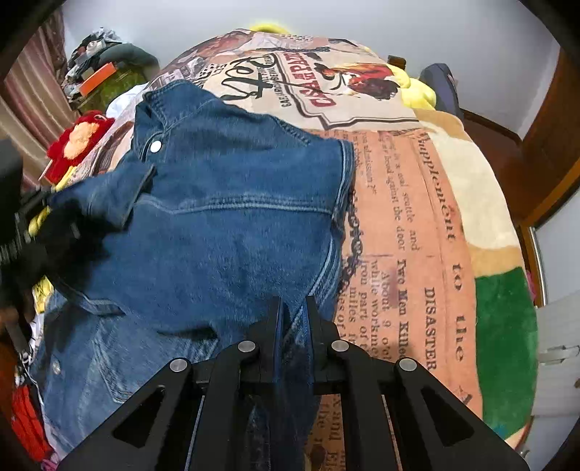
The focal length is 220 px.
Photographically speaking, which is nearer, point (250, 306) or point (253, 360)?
point (253, 360)

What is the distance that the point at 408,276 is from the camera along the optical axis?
0.517 feet

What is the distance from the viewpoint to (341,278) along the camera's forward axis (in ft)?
0.55

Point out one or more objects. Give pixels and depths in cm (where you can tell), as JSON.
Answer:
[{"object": "bed", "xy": [452, 202], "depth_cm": 17.9}, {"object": "red plush toy", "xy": [78, 143]}, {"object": "yellow pillow", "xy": [416, 88], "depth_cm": 30.3}, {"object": "plush blanket", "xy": [392, 188], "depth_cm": 19.7}, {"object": "brown wooden door", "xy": [551, 144]}, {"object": "plain pale wall", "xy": [362, 21]}]

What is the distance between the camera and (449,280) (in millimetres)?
148

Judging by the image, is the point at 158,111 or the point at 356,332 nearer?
the point at 356,332

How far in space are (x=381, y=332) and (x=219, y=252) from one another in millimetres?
126

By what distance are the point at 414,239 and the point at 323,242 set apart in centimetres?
8.4

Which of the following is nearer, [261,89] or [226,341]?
[226,341]

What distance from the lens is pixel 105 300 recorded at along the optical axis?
0.448 ft

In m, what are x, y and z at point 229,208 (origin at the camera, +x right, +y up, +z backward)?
(-0.047, 0.027, -0.162)

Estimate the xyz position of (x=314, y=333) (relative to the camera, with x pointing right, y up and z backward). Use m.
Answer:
(0.010, -0.039, -0.091)

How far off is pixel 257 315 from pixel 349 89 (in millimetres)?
376

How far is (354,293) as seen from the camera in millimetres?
159

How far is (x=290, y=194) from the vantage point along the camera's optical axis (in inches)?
6.54

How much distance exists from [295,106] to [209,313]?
26.4 centimetres

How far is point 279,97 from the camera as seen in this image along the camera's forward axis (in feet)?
0.87

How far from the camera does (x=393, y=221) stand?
182 mm
